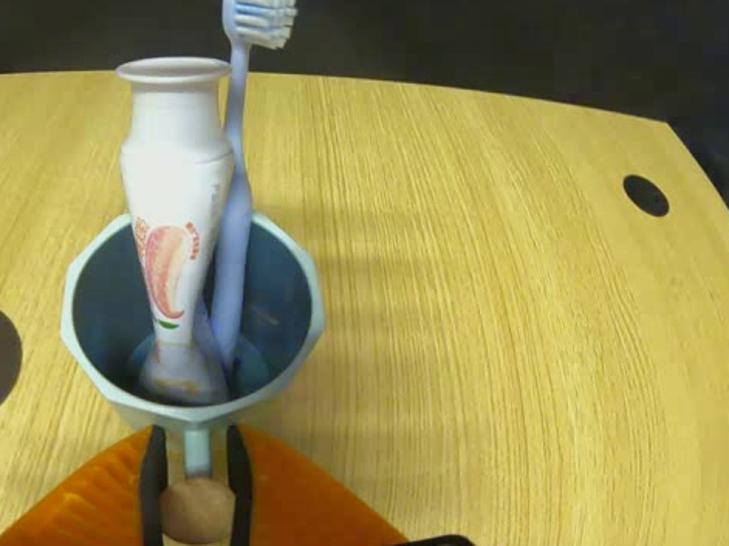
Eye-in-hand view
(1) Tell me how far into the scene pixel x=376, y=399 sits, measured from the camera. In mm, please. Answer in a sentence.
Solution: Pixel x=376, y=399 lies at roughly 238 mm from the camera.
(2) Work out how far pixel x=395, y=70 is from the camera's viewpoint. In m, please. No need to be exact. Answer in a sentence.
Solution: The distance from the camera to pixel x=395, y=70 is 0.39 m.
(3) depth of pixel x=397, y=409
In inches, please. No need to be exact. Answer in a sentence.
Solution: Pixel x=397, y=409 sits 9 in from the camera.
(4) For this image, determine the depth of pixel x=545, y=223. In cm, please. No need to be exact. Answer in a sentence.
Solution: Along the camera's viewing axis, pixel x=545, y=223 is 33 cm out.
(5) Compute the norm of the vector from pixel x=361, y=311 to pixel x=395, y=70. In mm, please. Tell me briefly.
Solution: Straight-line distance, pixel x=361, y=311 to pixel x=395, y=70: 249 mm.
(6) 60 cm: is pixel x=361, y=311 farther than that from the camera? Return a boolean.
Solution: False
